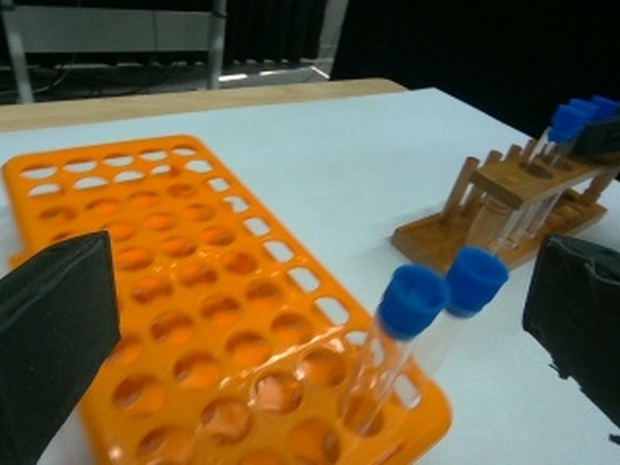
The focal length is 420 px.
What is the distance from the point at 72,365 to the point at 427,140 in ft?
1.615

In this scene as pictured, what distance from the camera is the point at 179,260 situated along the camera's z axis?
0.199m

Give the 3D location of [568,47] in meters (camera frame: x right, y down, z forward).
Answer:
(0.574, -0.412, 0.972)

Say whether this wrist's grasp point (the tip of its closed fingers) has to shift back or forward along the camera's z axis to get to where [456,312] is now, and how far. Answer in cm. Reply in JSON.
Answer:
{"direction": "forward", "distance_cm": 2.3}

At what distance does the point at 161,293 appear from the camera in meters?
0.185

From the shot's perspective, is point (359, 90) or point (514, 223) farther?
point (359, 90)

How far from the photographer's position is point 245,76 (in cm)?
230.9

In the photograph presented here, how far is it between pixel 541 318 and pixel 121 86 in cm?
215.3

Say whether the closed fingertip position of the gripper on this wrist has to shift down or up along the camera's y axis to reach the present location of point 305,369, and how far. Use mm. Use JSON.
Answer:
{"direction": "down", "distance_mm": 53}

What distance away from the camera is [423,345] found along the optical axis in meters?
0.151

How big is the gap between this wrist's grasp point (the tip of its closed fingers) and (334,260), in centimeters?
19.0

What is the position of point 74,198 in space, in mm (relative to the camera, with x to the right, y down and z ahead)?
(-126, -18, 217)

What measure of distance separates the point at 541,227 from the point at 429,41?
3.539 feet

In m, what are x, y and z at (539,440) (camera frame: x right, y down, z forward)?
(0.118, 0.108, 0.224)

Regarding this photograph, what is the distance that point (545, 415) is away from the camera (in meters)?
0.238

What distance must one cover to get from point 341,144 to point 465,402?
292mm

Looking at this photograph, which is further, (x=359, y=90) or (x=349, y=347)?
(x=359, y=90)

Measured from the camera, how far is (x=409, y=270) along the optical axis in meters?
0.122

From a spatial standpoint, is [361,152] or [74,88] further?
[74,88]

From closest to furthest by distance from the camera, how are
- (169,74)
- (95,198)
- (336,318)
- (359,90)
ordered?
(95,198) < (336,318) < (359,90) < (169,74)

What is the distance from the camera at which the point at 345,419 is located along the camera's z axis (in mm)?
155

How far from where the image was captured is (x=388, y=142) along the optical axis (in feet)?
1.573

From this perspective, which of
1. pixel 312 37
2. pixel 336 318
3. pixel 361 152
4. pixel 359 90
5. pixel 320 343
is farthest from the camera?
pixel 312 37

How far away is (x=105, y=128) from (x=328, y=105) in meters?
0.270

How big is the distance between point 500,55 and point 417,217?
3.105 ft

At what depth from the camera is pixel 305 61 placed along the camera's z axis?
2668 millimetres

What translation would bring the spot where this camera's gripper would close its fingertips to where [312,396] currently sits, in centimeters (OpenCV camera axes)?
(-0.1, 6.0, 4.8)
